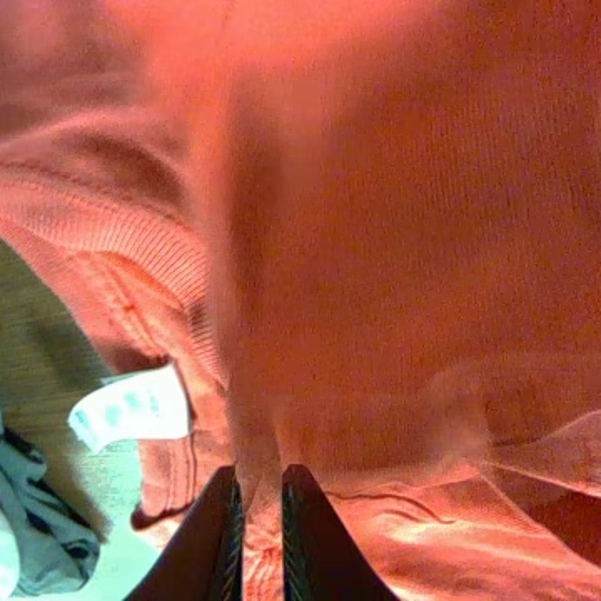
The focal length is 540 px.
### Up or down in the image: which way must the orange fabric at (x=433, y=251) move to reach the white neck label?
down

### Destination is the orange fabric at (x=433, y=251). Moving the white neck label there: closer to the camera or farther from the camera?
closer

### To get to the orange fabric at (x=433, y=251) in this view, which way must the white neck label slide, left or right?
right

